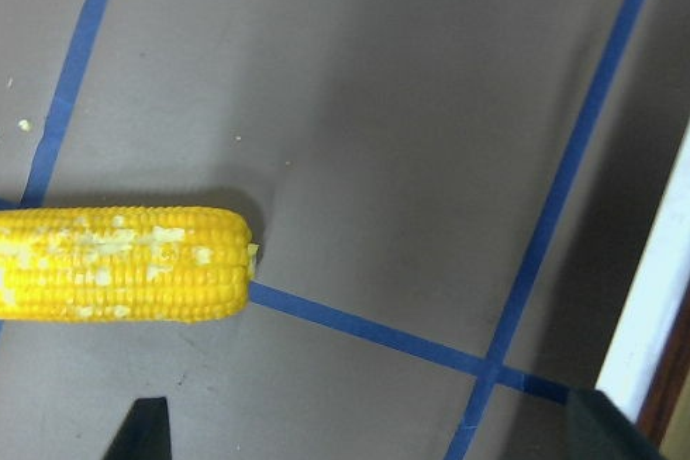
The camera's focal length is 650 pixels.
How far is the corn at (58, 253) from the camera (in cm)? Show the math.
Actual size ≈ 4.8 cm
Edge pixels: (58, 208), (58, 321)
Size in the image = 321 - 208 = 113 px
Distance from the camera = focal length * actual size / size in the image = 650 * 4.8 / 113 = 27.6 cm
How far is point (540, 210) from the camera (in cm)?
32.8
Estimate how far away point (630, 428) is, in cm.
12.5
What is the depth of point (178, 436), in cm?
33.1
